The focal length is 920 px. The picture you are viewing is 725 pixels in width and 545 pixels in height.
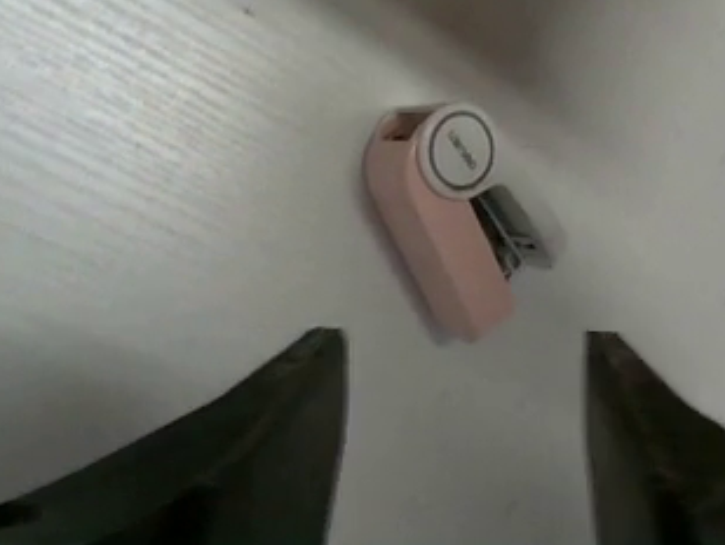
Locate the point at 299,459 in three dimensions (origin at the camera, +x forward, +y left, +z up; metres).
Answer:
(0.094, 0.006, -0.019)

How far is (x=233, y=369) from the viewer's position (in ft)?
0.813

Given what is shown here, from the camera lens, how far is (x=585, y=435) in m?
0.095

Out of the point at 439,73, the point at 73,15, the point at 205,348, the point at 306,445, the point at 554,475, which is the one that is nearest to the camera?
the point at 306,445

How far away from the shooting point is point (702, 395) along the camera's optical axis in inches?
13.45

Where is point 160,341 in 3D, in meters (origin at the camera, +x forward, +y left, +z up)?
(0.237, 0.049, -0.017)

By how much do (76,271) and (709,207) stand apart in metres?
0.226

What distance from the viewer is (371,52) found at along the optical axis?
258mm

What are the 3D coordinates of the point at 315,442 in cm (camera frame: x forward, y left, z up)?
(10.2, 0.5, -1.8)

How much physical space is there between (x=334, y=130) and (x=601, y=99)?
0.101 m

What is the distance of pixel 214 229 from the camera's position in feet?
0.792

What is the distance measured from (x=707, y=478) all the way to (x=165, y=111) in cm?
17.8

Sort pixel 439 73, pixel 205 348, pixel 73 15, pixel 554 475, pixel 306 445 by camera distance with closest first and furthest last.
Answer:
pixel 306 445 < pixel 73 15 < pixel 205 348 < pixel 439 73 < pixel 554 475

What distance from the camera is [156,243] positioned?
234mm

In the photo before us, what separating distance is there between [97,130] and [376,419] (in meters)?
0.110

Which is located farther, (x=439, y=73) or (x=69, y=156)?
(x=439, y=73)

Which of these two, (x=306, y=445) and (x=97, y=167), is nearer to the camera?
(x=306, y=445)

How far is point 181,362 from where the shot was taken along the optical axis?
24.1 cm

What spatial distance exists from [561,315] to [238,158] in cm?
12.3

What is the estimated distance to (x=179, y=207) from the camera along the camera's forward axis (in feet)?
0.775

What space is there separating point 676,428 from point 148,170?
6.48 inches

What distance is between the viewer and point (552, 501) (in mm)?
308
